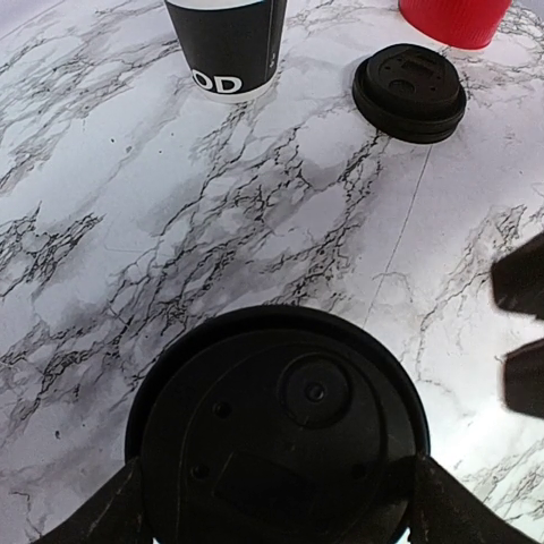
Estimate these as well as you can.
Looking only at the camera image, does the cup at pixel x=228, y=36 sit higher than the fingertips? Yes.
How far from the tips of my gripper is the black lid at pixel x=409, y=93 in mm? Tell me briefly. 255mm, roughly.
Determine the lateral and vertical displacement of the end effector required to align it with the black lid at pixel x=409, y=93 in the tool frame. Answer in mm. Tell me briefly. Go 93mm right and 108mm up.
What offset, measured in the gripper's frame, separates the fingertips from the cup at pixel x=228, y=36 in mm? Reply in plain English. To get to the cup at pixel x=228, y=36: 30mm left, 137mm up and 177mm forward.
